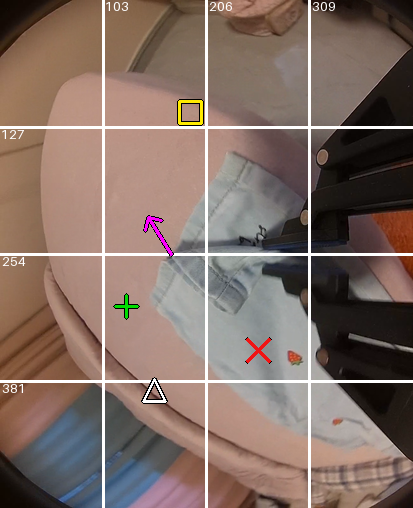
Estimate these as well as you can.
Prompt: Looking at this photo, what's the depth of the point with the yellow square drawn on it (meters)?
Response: 0.129 metres.

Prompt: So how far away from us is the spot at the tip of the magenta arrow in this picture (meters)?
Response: 0.196 metres.

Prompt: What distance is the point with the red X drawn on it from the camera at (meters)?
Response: 0.195 metres.

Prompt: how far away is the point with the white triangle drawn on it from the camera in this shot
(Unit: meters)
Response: 0.521 metres.

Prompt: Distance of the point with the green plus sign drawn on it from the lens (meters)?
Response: 0.306 metres.

